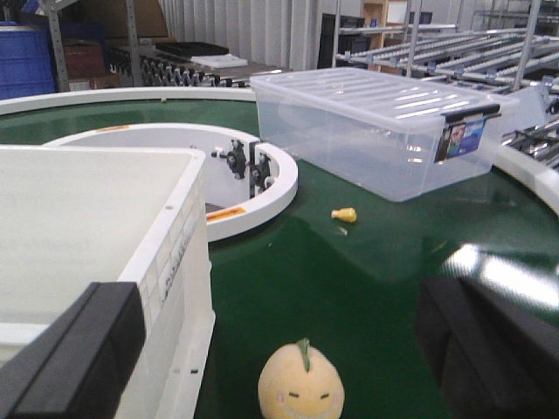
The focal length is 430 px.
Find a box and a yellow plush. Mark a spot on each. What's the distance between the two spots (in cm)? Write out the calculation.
Box: pixel (376, 128), depth ≈ 84.2 cm
Yellow plush: pixel (300, 383), depth ≈ 37.5 cm
Difference across the image ≈ 33.8 cm
Depth difference = 84.2 - 37.5 = 46.7 cm
Straight-line distance = √(difference across the image² + depth difference²) = √(33.8² + 46.7²) = 57.6 cm
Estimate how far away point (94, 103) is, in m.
1.655
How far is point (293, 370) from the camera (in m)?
0.385
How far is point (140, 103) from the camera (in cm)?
168.5
